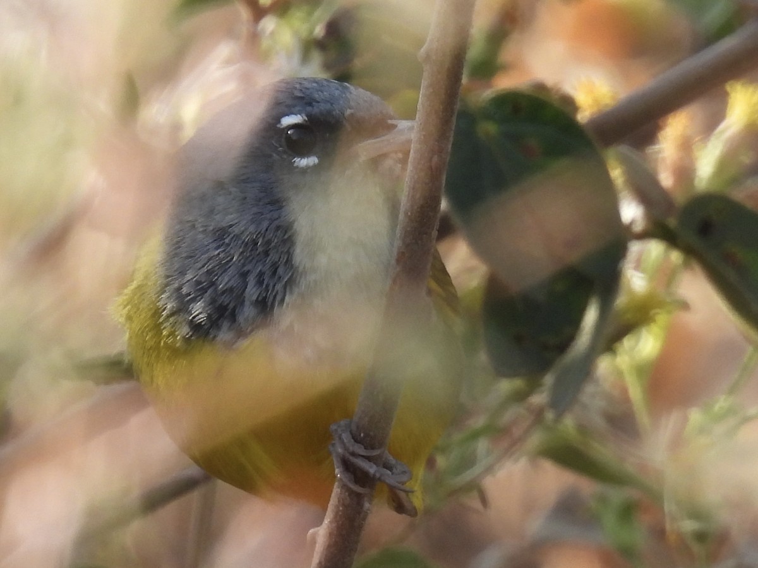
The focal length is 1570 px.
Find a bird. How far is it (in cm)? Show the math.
Pixel: (285, 295)
Endpoints: (279, 80), (288, 495)
Apparent span = sqrt((288 - 279)**2 + (495 - 80)**2) = 415 px
Actual span ~ 6.7 cm
Distance = focal length * actual span / apparent span = 1570 * 6.7 / 415 = 25.3 cm
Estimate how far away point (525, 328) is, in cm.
26.0
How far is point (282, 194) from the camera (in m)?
0.258
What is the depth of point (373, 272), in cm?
24.5
